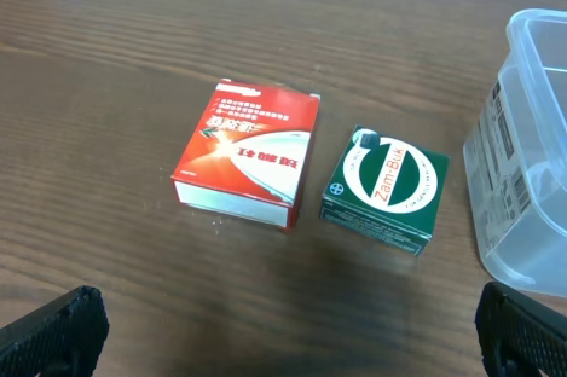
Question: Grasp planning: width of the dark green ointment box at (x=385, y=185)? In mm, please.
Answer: 61 mm

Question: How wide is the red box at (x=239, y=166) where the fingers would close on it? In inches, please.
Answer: 2.7 in

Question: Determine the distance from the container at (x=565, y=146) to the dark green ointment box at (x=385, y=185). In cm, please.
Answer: 9.2 cm

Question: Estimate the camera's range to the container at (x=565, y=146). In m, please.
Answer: 0.153 m

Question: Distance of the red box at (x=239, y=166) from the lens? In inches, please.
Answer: 8.9 in

